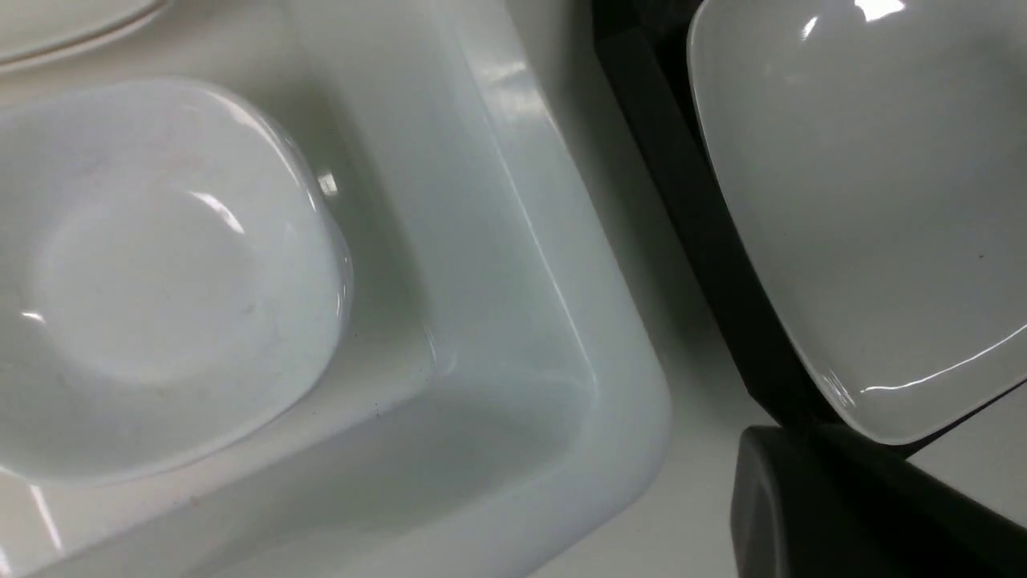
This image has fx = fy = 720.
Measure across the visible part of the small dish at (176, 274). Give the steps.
Real size ≈ 13.0 cm
Edge pixels: (176, 79), (176, 466)
Size in pixels = 466 - 79 = 387 px
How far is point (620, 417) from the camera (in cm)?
18.3
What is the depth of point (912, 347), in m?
0.386
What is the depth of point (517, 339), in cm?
22.5
